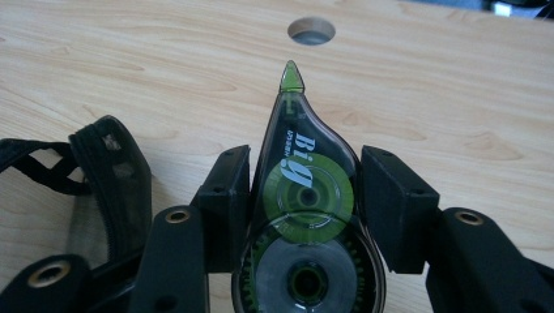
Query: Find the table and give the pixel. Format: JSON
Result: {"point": [457, 98]}
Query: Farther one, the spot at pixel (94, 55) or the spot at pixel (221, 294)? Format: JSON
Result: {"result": "spot at pixel (94, 55)"}
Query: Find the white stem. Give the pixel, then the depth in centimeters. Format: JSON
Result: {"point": null, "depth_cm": null}
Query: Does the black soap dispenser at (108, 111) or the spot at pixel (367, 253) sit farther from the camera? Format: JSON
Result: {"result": null}
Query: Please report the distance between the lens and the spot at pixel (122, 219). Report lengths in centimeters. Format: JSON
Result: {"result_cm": 13.8}
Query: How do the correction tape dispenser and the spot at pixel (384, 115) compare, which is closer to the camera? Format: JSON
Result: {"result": "correction tape dispenser"}
